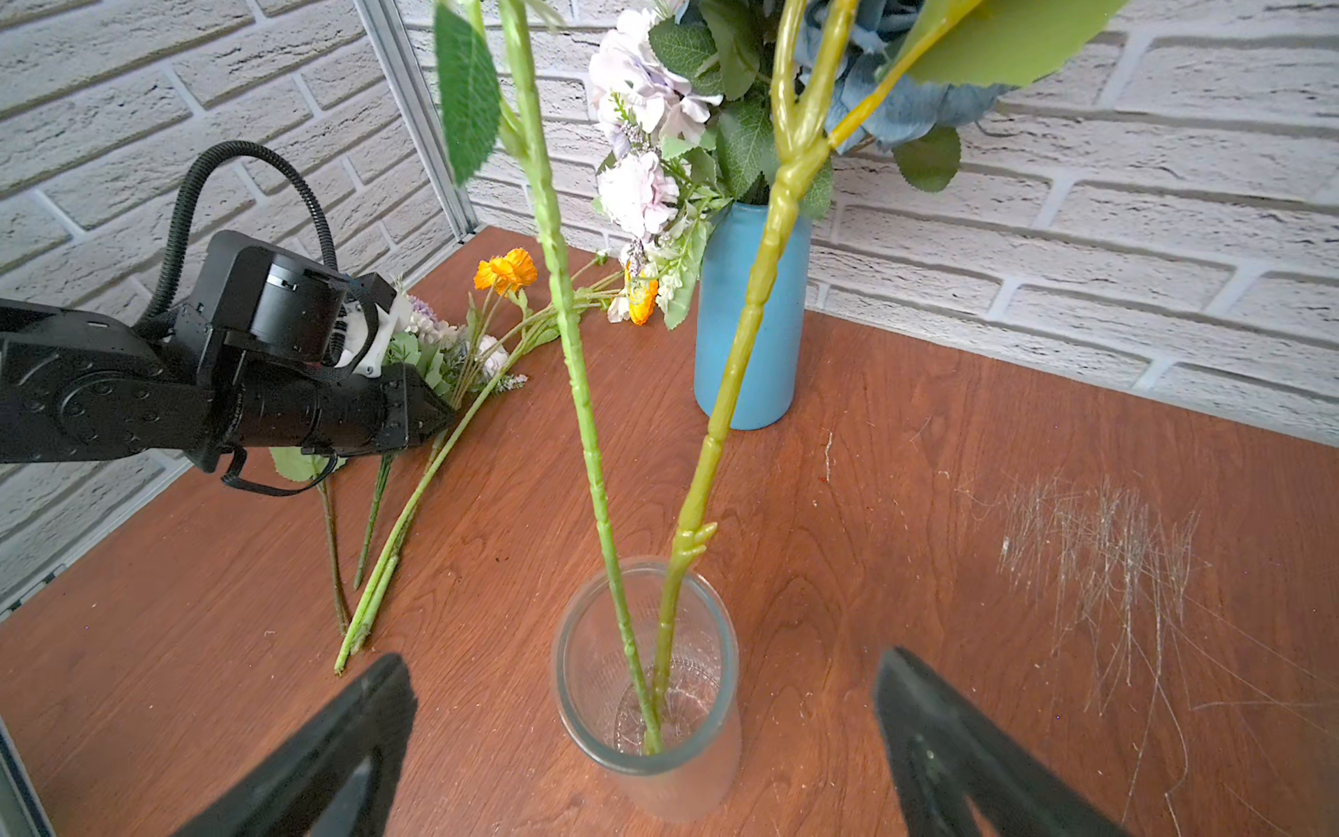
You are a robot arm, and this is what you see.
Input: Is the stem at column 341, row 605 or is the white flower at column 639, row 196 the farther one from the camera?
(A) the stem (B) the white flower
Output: A
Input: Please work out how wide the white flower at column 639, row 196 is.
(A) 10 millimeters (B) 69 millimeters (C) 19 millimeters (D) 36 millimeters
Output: D
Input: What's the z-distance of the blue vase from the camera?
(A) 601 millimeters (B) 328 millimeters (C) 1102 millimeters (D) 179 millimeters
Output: B
